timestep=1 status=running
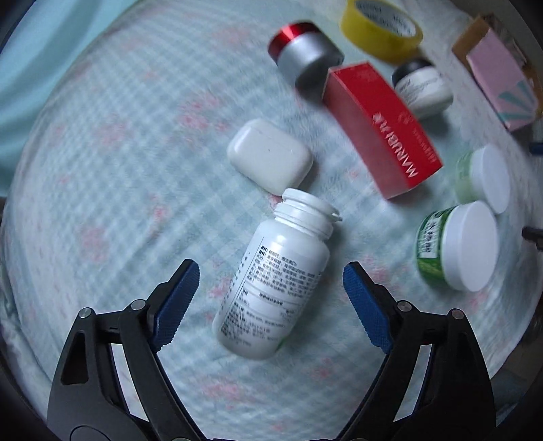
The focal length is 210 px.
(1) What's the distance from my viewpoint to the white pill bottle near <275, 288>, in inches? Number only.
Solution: 4.3
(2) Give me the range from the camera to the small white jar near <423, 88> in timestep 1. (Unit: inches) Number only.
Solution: 4.8
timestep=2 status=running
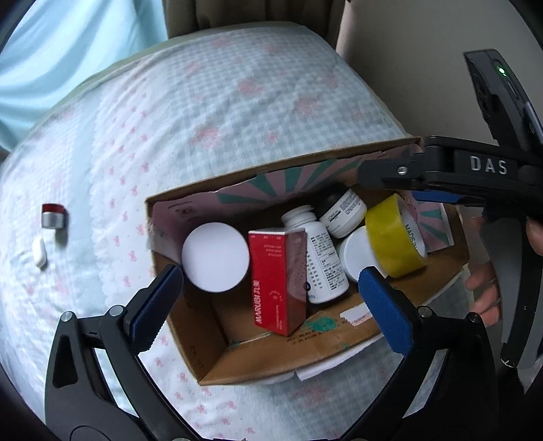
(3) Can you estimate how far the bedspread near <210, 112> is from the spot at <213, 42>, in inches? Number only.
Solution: 10.0
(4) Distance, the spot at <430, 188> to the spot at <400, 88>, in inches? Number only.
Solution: 22.0
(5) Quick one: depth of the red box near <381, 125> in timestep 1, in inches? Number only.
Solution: 4.7
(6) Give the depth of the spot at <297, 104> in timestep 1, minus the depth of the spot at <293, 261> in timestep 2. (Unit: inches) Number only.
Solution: -1.1
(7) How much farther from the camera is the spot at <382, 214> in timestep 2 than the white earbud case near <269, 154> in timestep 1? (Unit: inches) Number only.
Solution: 2.4
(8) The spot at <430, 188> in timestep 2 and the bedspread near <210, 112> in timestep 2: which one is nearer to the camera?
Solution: spot at <430, 188> in timestep 2
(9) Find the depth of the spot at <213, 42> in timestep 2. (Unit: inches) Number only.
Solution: 14.5
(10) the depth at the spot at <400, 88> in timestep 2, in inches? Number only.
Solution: 17.0
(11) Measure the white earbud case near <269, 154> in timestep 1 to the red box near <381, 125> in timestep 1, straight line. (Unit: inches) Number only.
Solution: 3.2
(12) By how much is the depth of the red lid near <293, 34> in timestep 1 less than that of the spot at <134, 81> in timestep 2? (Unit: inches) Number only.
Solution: 8.0
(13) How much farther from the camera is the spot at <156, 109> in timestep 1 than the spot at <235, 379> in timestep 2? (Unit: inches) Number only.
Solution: 1.5
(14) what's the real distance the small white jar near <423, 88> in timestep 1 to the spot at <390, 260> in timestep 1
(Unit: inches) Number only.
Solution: 5.9
